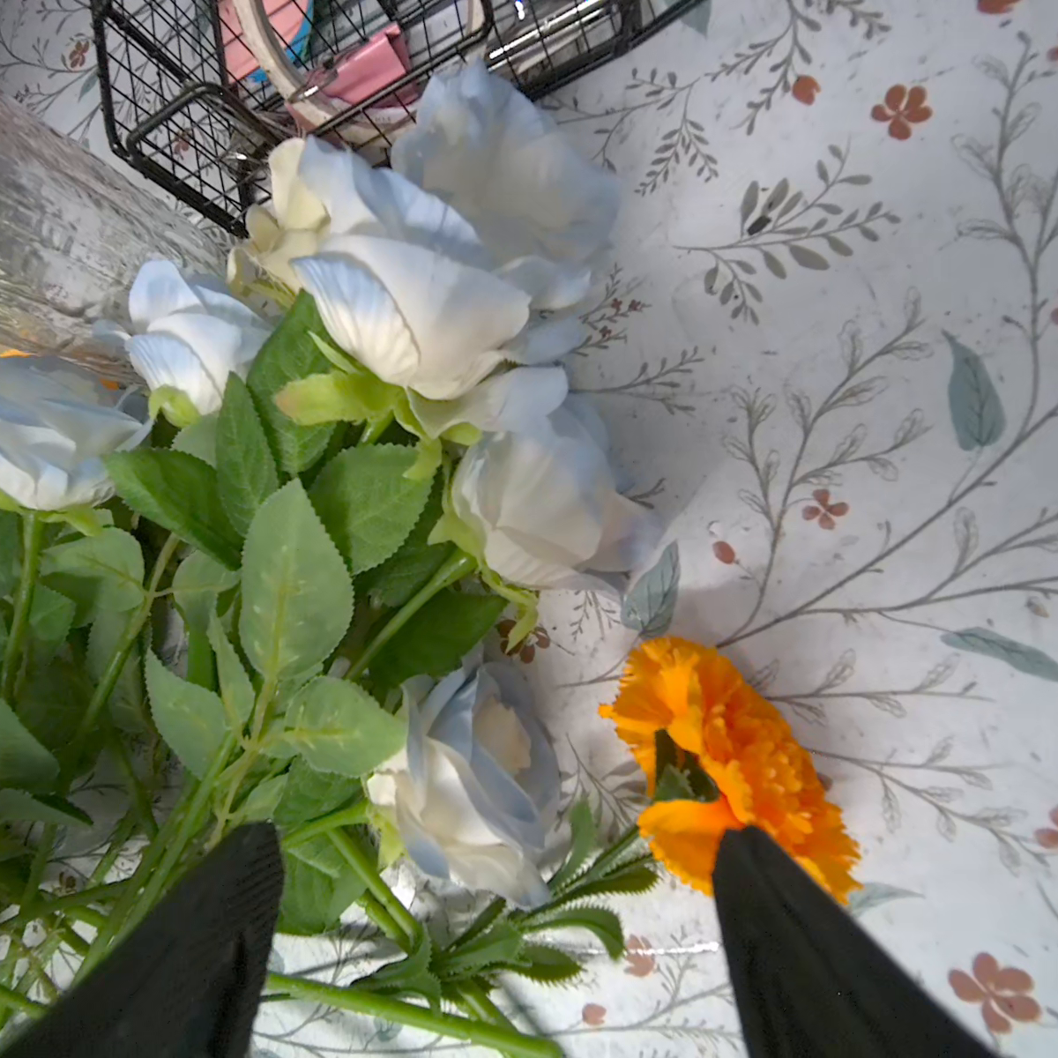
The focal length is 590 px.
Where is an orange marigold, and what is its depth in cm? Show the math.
Position in the image: (736, 725)
Edges: (640, 828), (797, 743)
Span in the image = sqrt((797 - 640)**2 + (828 - 743)**2) = 179 px
Physical span ~ 4.8 cm
Distance from the camera = focal length * physical span / span in the image = 590 * 4.8 / 179 = 15.8 cm
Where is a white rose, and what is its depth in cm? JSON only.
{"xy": [31, 420], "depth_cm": 19.4}
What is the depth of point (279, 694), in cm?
18.6
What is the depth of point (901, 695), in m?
0.182
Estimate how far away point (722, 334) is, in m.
0.209
